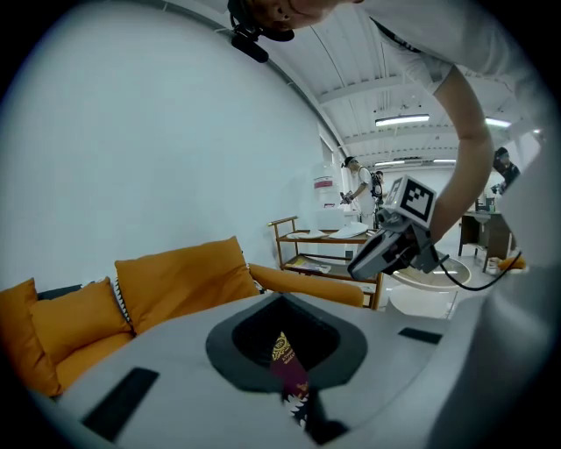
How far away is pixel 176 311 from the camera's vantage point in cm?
33.1

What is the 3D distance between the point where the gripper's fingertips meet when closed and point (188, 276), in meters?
0.48

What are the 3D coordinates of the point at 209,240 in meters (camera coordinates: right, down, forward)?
(-0.387, 0.083, 0.679)

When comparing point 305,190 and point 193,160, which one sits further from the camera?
point 305,190

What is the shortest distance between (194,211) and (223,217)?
0.588 ft

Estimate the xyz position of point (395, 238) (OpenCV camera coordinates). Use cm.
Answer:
(19.0, 2.2, 17.9)

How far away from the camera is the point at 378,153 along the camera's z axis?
4.21 m

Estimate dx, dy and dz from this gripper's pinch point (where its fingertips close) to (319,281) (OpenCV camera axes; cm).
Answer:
(15.5, 18.2, 41.0)

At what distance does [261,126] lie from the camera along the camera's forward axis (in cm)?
102.7

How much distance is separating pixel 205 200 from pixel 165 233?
0.27 meters

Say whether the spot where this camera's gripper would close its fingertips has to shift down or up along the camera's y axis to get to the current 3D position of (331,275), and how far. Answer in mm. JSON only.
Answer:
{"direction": "down", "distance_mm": 261}

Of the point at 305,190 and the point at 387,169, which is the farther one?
the point at 387,169

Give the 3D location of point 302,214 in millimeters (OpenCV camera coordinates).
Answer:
(259, -130, 1518)

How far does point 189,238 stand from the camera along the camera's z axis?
0.59 m

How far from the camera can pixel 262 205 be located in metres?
1.02

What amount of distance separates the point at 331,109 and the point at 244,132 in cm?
261.4

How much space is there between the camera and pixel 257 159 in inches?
38.88

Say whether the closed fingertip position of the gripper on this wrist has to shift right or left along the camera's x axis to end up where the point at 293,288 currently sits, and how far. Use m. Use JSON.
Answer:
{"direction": "right", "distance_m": 0.047}

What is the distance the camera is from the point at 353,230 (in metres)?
0.79

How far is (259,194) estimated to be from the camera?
998mm

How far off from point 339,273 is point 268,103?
1710 mm

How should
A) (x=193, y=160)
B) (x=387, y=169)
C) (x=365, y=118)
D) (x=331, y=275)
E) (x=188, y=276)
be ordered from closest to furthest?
1. (x=188, y=276)
2. (x=193, y=160)
3. (x=331, y=275)
4. (x=365, y=118)
5. (x=387, y=169)

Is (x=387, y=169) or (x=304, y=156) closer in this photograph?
(x=304, y=156)

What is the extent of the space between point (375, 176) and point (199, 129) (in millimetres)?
2412

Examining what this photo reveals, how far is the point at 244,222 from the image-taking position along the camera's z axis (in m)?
0.88

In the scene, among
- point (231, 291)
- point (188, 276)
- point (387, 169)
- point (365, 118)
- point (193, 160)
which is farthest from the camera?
point (387, 169)

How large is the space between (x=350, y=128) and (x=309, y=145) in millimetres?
2283
